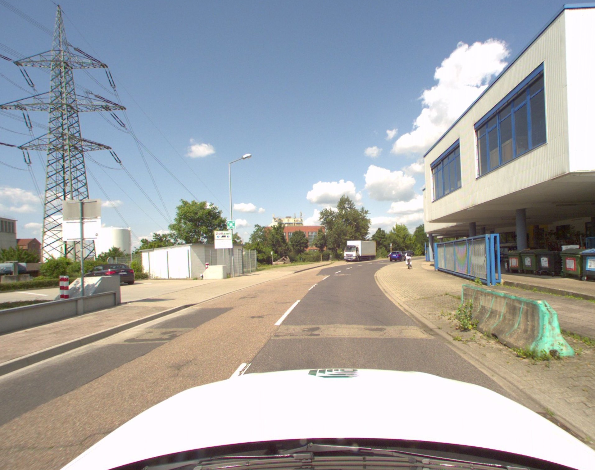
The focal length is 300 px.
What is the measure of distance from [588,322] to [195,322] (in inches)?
334

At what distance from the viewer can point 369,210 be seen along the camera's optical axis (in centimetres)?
5939

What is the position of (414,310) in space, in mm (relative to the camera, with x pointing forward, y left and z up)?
(7944, -3261, -2071)

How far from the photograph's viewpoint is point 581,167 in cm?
1058

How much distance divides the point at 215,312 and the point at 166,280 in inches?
648

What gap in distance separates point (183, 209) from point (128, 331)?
1608 inches

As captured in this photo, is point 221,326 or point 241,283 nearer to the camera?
point 221,326

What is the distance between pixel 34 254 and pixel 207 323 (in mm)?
72903

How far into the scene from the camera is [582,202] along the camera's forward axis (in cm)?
1789

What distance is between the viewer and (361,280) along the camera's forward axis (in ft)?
58.6

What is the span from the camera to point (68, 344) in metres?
5.92

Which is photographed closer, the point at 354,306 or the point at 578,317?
the point at 578,317

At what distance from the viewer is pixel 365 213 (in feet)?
193

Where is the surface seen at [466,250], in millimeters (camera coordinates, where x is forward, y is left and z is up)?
(14128, -8393, -764)

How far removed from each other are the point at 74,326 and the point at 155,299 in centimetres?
442

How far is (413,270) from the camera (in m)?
23.2

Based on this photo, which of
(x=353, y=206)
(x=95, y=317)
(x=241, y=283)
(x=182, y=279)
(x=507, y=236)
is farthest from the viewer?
(x=353, y=206)

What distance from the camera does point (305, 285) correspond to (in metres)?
15.6

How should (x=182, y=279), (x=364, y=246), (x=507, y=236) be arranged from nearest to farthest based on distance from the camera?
(x=182, y=279)
(x=507, y=236)
(x=364, y=246)

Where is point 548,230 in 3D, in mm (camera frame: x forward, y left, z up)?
(33566, -30432, 603)

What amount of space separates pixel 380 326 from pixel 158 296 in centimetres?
989

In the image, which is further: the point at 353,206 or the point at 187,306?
the point at 353,206

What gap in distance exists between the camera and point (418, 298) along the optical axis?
9.73 m
